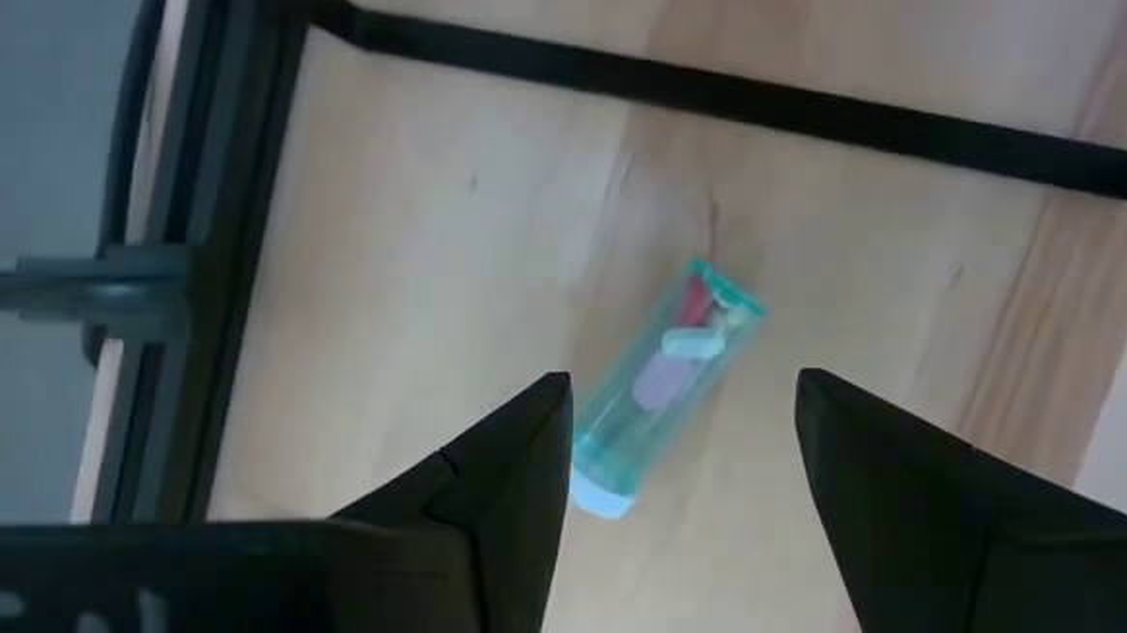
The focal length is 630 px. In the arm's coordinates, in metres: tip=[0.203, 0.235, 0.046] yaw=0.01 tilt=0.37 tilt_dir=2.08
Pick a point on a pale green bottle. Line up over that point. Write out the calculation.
Pale green bottle: at (663, 386)
Spot straight below the gripper: (702, 362)
Gap right in the image ≈ -0.010 m
Gap up in the image ≈ -0.007 m
Image right, in the arm's axes = (cos(yaw), sin(yaw)) = (cos(0.01), sin(0.01)) = (1.000, 0.010)
Image up, in the arm's axes = (-sin(yaw), cos(yaw)) = (-0.010, 1.000)
Move = gap right * image right + gap up * image up = -0.010 * (1.000, 0.010) + (-0.007) * (-0.010, 1.000) = (-0.010, -0.007) m
Target = tip + move = (0.203, 0.235) + (-0.010, -0.007) = (0.193, 0.228) m
Distance to move = sqrt((-0.010)^2 + (-0.007)^2) = 0.012 m
Lined up to begin with (within 0.02 m)? 0.012 < 0.02, so yes
